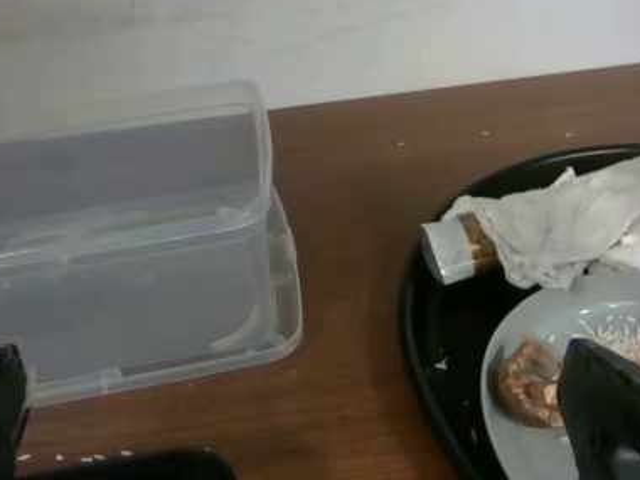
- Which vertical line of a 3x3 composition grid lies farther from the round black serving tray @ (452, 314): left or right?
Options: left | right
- left
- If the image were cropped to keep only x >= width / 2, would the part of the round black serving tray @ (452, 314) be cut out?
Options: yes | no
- no
